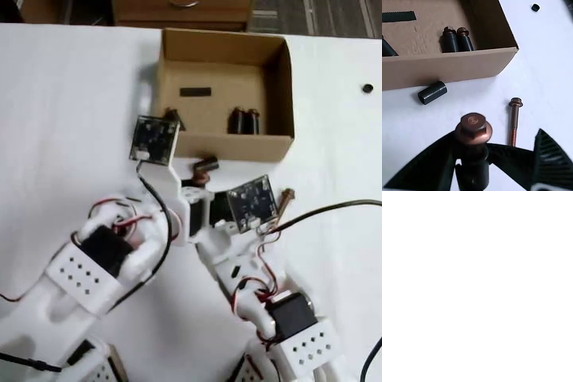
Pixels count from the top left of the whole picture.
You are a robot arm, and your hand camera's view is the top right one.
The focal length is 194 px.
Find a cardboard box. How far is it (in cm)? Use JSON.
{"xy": [437, 68], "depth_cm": 23.1}
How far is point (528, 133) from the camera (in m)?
0.280
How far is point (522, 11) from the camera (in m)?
0.391
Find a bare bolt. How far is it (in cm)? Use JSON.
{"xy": [514, 122], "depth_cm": 27.1}
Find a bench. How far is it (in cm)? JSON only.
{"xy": [561, 86], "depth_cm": 33.9}
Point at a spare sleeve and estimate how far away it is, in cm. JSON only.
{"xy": [432, 93], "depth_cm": 24.4}
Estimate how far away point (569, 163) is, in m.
0.093
